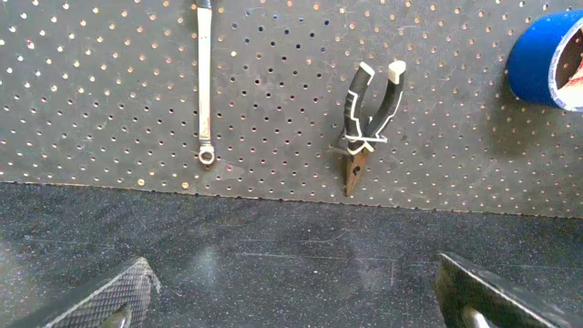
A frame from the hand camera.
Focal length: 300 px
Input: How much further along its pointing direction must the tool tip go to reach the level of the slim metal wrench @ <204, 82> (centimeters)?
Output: 23.4 cm forward.
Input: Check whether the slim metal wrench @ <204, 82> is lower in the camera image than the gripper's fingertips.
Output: No.
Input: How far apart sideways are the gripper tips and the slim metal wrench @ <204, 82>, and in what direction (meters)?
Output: Just about 0.099 m to the left.
